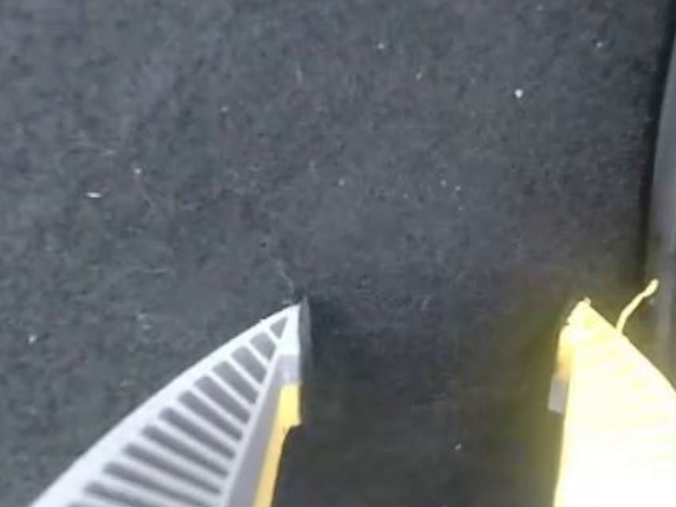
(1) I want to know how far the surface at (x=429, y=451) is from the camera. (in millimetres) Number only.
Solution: 129
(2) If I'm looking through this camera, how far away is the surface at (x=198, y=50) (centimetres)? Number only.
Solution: 10.6
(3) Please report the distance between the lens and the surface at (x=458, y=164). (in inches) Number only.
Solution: 4.5
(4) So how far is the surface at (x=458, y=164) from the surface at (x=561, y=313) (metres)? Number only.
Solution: 0.032
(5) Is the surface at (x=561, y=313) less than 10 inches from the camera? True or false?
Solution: true
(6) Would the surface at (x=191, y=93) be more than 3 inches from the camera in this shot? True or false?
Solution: true
